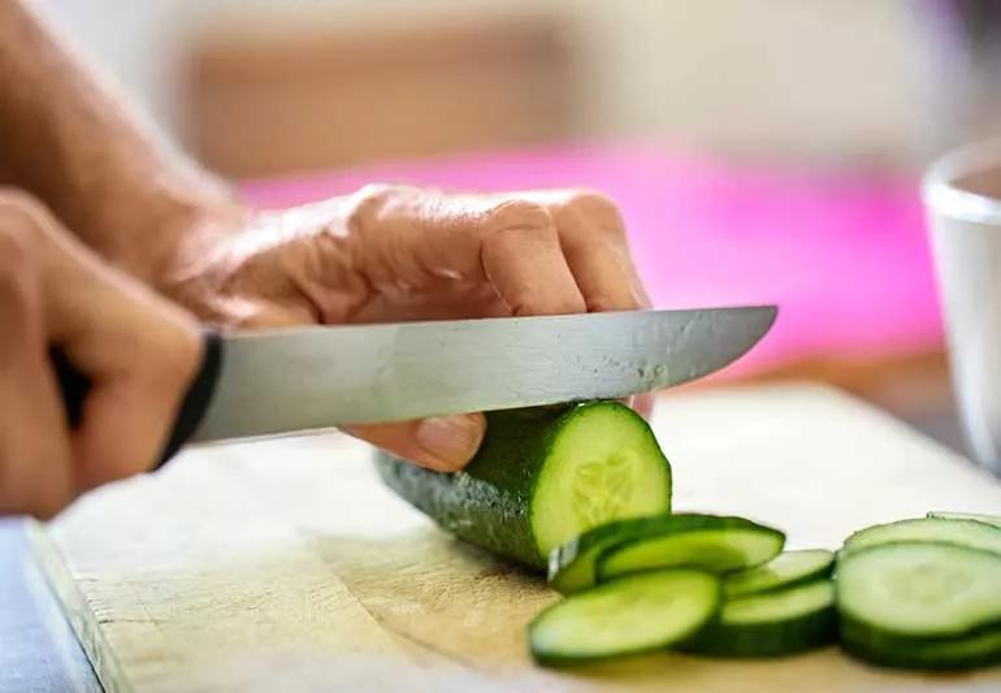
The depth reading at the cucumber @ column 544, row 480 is 656 mm.
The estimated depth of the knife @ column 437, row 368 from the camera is 650 mm.
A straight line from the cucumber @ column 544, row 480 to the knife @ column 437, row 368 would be 42 mm long.
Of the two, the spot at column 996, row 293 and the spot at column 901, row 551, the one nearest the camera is the spot at column 901, row 551.
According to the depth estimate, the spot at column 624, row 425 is 661 mm from the camera.
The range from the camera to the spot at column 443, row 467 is 694 mm.
